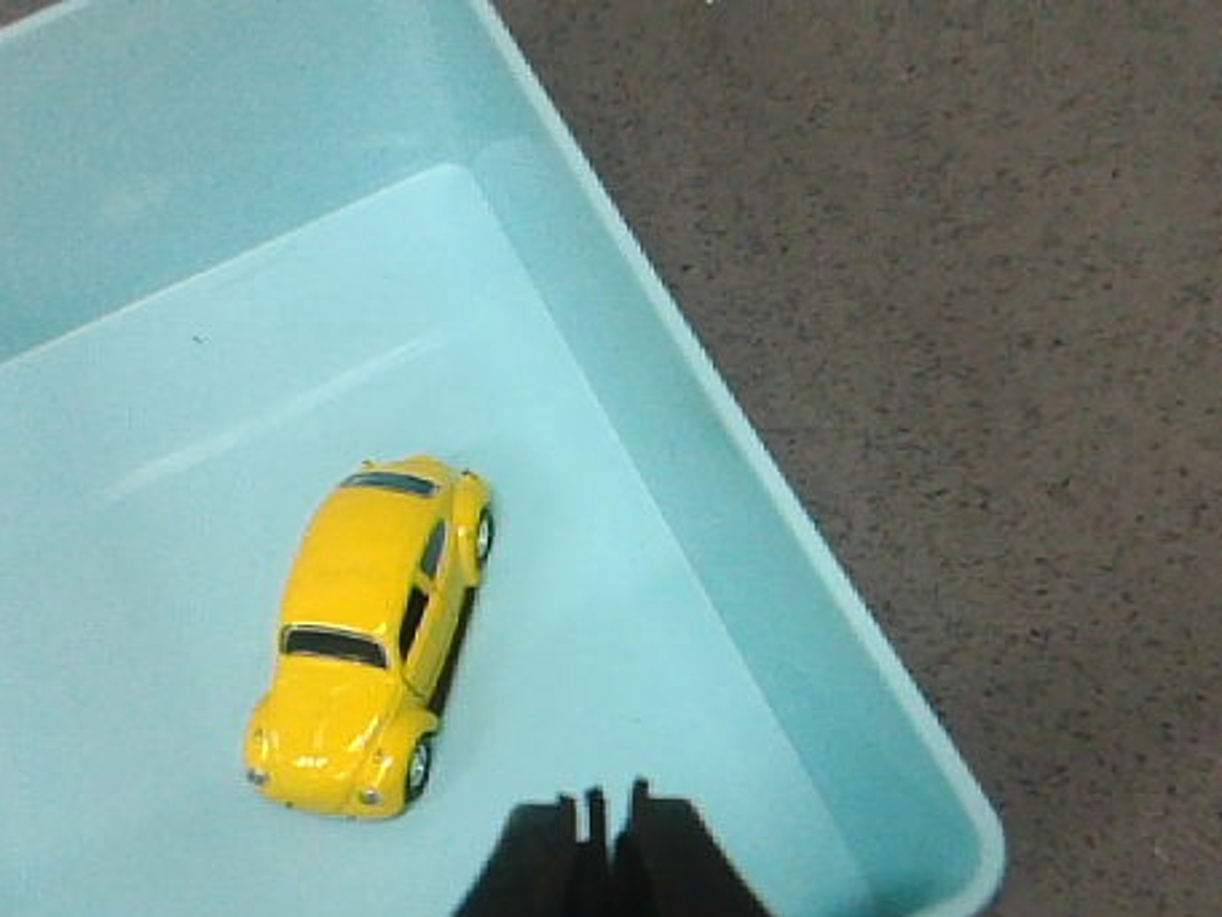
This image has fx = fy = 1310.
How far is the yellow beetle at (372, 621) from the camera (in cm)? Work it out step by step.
Real span ~ 9.7 cm
Endpoints: (322, 810), (417, 458)
Span in pixels = sqrt((417 - 322)**2 + (810 - 458)**2) = 365 px
Distance = focal length * real span / span in pixels = 1310 * 9.7 / 365 = 34.8 cm
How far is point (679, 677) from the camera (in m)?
0.353
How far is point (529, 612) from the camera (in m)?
0.368
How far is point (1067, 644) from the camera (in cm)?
34.3
